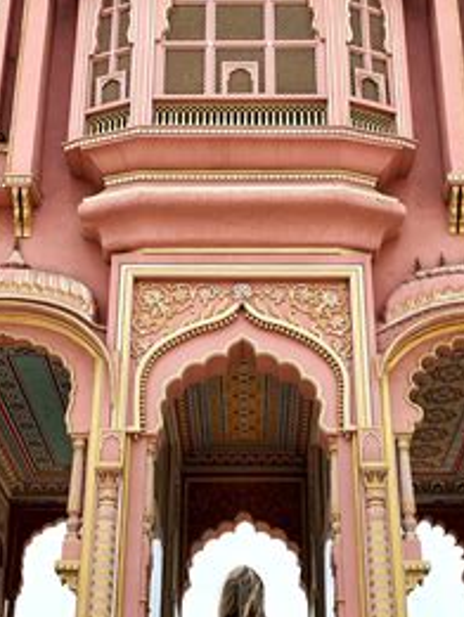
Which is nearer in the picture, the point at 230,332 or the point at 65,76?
the point at 230,332

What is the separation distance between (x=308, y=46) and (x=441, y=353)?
4051 millimetres

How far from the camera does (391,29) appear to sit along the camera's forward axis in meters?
14.1

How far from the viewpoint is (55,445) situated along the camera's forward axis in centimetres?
1826

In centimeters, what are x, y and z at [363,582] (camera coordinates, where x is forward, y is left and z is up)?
(1095, -127, -265)

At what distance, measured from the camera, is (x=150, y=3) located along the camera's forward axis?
1387cm

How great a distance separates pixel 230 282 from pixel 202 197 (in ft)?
3.27

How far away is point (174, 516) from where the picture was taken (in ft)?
55.7

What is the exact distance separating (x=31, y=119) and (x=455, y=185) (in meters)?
4.95

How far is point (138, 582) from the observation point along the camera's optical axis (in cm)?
1096

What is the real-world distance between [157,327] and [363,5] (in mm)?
5053

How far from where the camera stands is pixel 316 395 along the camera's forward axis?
11.8 metres

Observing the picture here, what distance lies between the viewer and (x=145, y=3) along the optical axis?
1388 centimetres

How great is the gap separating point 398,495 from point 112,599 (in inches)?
118

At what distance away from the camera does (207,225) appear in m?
12.6

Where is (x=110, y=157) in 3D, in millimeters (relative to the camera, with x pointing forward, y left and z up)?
(12822, 1372, 1705)

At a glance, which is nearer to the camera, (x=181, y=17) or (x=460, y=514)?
(x=181, y=17)

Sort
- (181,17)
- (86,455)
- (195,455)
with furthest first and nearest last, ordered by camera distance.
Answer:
(195,455) > (181,17) > (86,455)

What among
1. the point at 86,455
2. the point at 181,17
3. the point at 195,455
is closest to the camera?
the point at 86,455

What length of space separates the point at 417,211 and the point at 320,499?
185 inches

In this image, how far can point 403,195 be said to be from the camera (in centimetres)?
1336

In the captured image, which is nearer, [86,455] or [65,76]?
[86,455]

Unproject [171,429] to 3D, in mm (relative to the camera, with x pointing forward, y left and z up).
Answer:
(15937, 845, -1693)
